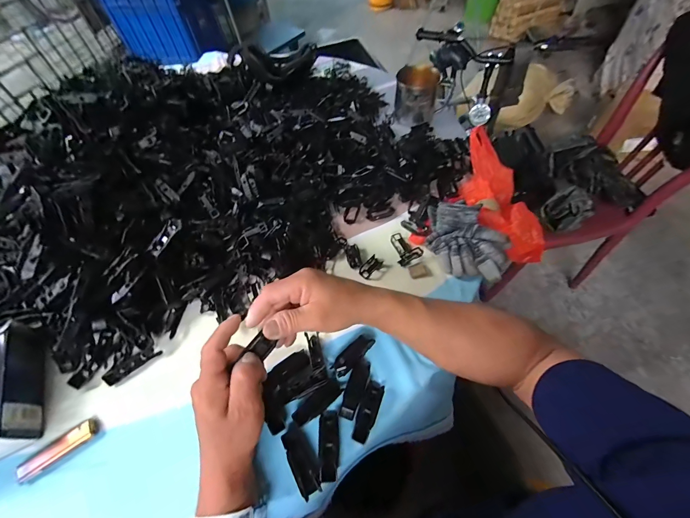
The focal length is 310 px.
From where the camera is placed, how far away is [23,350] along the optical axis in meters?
0.40

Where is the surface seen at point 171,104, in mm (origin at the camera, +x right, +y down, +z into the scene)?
(-341, -303, 600)

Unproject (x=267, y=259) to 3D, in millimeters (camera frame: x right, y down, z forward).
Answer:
(-120, 1, 473)

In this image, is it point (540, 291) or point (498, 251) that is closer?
point (498, 251)

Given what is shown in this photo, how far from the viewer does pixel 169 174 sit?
1.581ft

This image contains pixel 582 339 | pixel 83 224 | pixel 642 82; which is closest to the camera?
pixel 83 224

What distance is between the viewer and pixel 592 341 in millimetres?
1233

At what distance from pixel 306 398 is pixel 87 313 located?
31.4cm

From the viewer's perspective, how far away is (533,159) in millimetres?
1035

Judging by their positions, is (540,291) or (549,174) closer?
(549,174)

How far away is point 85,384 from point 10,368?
0.08m

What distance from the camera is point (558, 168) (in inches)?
39.93

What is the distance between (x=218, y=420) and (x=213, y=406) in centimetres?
1.3

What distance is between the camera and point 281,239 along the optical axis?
1.575 ft

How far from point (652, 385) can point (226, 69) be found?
69.32 inches

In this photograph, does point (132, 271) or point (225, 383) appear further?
point (132, 271)

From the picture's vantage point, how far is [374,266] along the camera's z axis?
48.0 cm

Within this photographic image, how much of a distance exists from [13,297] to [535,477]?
881 millimetres

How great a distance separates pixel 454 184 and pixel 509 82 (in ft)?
2.50

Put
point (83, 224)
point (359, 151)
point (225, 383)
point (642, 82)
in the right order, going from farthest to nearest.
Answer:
point (642, 82) → point (359, 151) → point (83, 224) → point (225, 383)

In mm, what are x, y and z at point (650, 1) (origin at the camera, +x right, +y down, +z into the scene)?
(1712, -1439, 1708)

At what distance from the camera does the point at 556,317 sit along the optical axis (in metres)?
1.29

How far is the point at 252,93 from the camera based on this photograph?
0.73 metres
